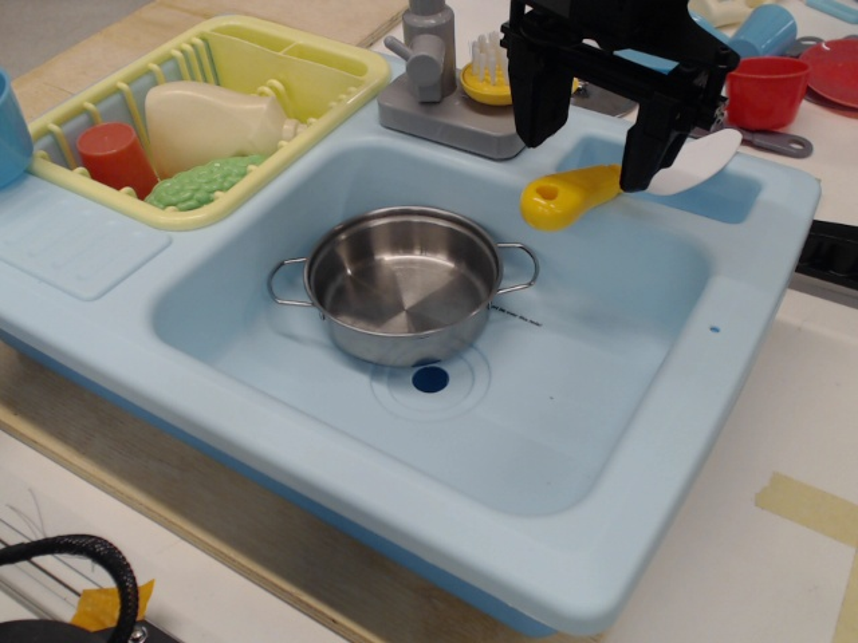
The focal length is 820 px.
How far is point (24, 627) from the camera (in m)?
0.259
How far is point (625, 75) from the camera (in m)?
0.320
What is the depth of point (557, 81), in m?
0.357
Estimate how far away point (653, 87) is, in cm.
31.5
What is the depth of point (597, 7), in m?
0.302
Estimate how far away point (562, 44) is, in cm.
33.5
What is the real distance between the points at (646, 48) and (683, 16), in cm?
2.6
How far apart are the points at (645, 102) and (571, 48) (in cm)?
4.4
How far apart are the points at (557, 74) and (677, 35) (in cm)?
6.4
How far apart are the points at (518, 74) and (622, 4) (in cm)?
6.1
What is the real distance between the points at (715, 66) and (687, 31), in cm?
2.3
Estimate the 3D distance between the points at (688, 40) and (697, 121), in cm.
3.0
